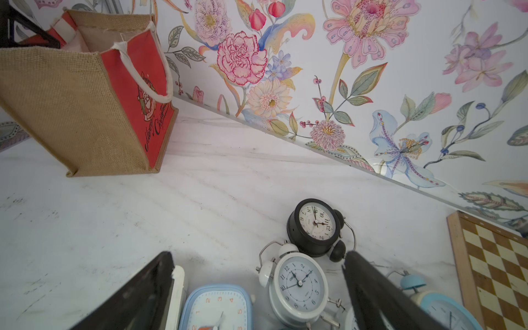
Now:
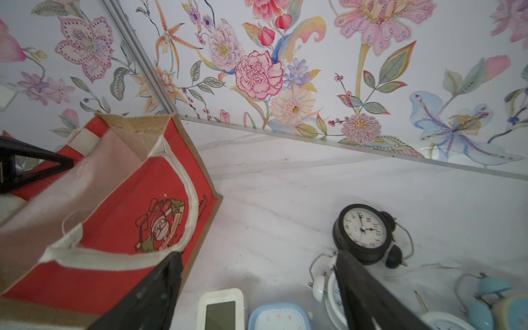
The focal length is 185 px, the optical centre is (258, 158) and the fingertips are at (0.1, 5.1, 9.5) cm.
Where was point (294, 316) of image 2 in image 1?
[236, 298]
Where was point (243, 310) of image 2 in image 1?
[182, 289]
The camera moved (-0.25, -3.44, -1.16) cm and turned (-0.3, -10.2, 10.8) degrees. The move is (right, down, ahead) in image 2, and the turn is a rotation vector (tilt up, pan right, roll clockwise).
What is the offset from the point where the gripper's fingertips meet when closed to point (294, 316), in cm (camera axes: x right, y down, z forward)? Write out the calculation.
Same point in image 1: (236, 298)
Lens distortion: small, but non-square pixels can throw off triangulation
Estimated depth ≈ 26.2 cm
Right of the camera ≈ 5.3 cm
Down from the camera ≈ 20.9 cm
From the fingertips = (right, down, depth) − fingertips = (5.3, 20.9, 26.2) − (0.1, 5.1, 9.5) = (5.2, 15.8, 16.7) cm
Between the fingers? no
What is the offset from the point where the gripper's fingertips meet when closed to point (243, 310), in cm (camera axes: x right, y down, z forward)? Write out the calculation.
Same point in image 1: (182, 289)
Lens distortion: small, but non-square pixels can throw off triangulation
Estimated depth ≈ 26.8 cm
Right of the camera ≈ -2.1 cm
Down from the camera ≈ 20.7 cm
From the fingertips = (right, down, depth) − fingertips = (-2.1, 20.7, 26.8) − (0.1, 5.1, 9.5) = (-2.2, 15.6, 17.3) cm
Between the fingers? no
